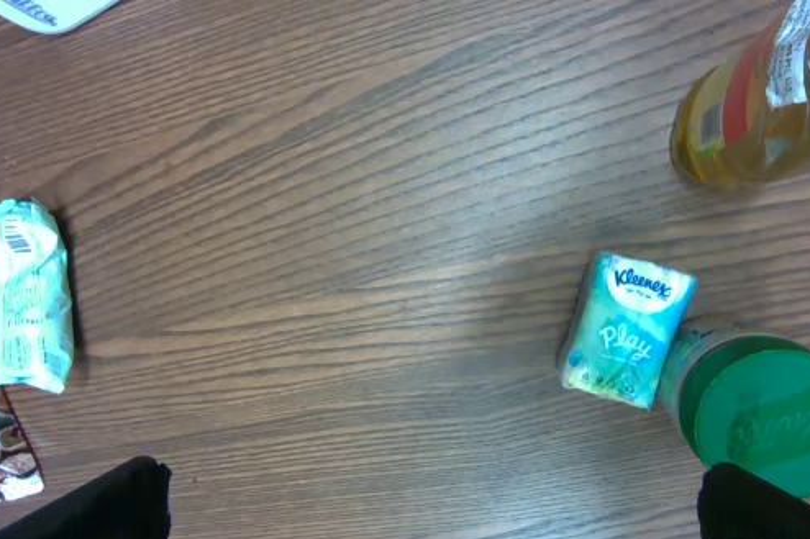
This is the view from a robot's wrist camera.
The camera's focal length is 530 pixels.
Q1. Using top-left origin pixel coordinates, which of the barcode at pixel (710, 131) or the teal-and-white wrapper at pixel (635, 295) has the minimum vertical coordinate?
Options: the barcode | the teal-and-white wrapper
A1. the barcode

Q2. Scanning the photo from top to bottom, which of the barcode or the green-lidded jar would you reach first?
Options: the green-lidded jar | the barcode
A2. the barcode

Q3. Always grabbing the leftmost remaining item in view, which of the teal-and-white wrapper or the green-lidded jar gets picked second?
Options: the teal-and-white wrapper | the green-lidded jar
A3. the green-lidded jar

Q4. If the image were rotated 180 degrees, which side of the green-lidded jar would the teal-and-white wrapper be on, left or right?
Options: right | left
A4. right

